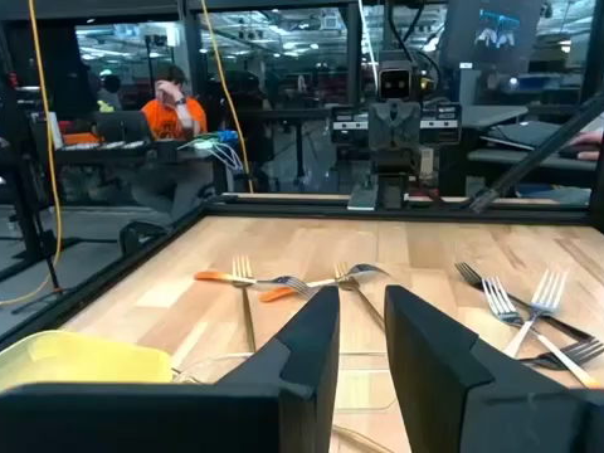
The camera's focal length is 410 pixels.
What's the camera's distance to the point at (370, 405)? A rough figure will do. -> 32 cm
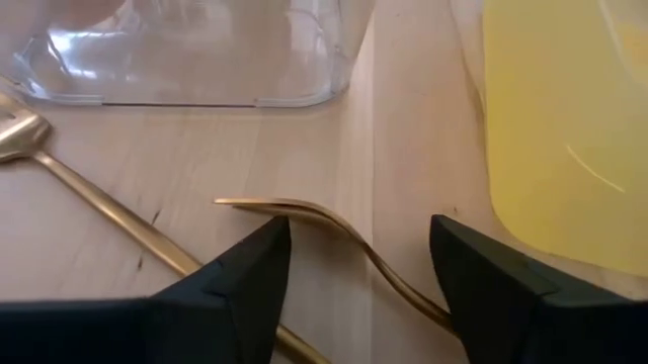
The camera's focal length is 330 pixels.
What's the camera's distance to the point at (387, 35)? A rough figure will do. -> 17 cm
